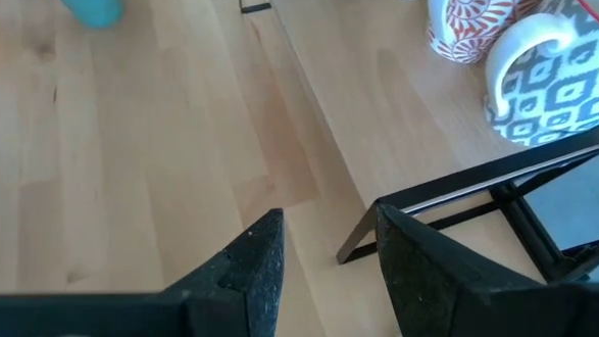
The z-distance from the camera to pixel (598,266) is 34.3 cm.
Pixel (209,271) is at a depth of 6.6 cm.
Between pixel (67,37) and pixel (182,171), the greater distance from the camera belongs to pixel (67,37).
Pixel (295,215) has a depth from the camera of 37.2 cm.
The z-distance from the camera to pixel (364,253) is 35.6 cm.
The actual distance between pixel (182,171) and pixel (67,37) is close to 29.2 cm.
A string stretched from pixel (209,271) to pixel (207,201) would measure 32.3 cm.
